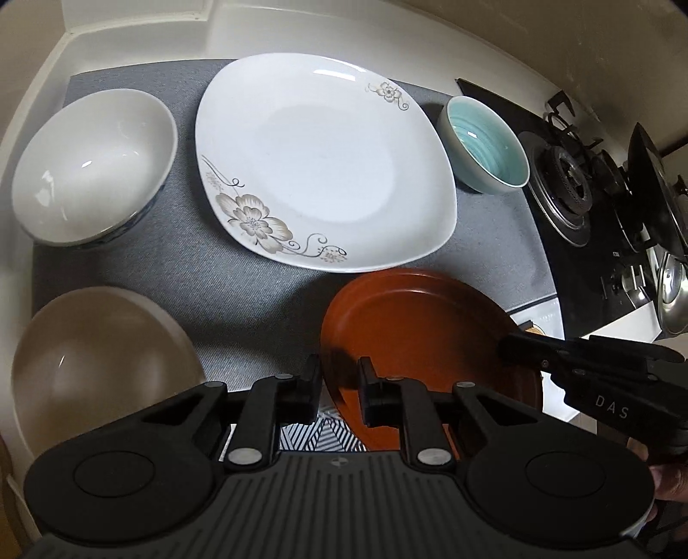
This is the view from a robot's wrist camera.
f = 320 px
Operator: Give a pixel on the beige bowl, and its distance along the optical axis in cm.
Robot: column 103, row 366, 14.7 cm
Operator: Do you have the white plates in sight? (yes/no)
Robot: Yes.
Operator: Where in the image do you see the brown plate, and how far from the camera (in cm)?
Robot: column 430, row 336, 19.0 cm
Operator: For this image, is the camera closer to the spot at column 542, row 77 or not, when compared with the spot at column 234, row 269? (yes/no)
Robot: No.
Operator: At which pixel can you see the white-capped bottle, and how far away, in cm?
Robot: I don't see the white-capped bottle anywhere in the frame.
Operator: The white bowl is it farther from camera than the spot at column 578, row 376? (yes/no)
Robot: Yes.
